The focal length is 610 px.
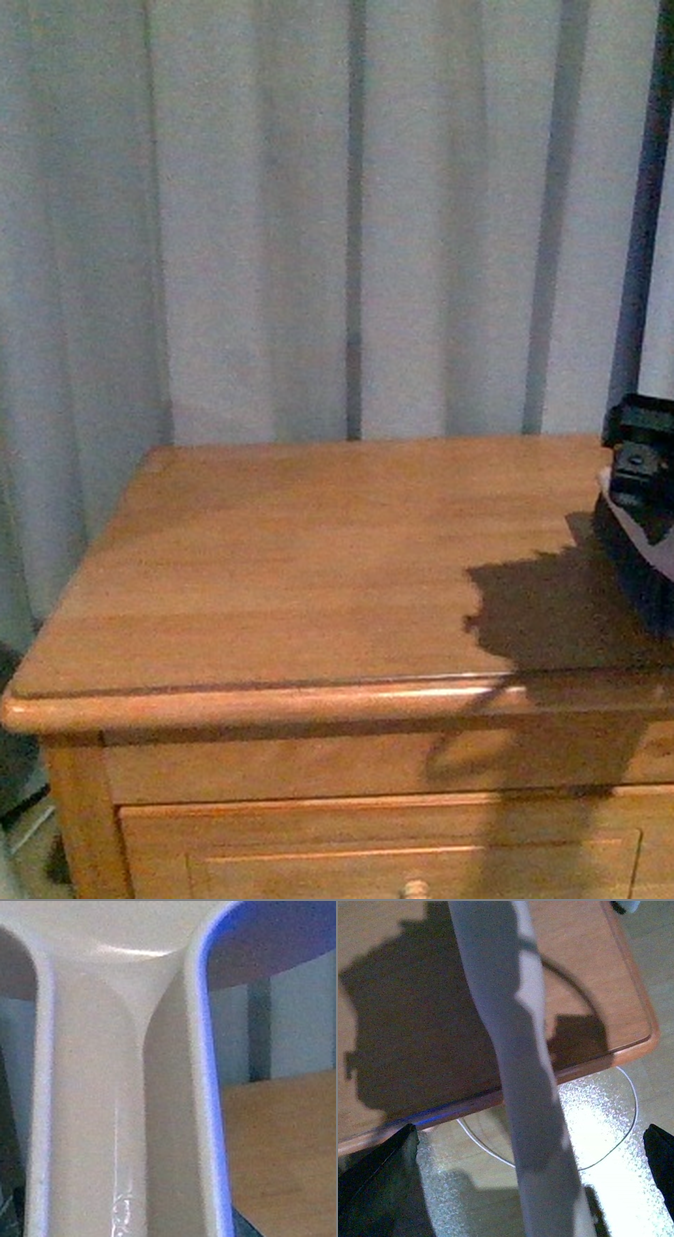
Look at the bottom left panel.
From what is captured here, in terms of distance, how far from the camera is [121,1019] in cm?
11.1

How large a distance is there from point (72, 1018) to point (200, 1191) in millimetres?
39

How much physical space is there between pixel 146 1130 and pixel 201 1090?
0.02 m

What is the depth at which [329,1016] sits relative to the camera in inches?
33.56

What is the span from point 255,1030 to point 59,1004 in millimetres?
754

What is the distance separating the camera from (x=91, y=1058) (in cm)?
10.3

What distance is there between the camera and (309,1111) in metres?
0.79

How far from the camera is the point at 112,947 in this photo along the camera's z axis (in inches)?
6.80

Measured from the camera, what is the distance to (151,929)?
0.574 feet

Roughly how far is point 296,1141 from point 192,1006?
0.66m

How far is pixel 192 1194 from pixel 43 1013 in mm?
34

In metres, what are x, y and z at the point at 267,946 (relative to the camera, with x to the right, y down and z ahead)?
(0.017, -0.022, 0.113)

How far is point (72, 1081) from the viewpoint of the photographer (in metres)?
0.10

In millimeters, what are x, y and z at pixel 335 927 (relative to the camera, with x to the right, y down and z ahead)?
(29, -25, 116)

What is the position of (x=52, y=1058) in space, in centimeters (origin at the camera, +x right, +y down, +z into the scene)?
(-1.7, -0.2, 8.8)

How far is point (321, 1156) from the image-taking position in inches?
27.07

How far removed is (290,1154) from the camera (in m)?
0.70
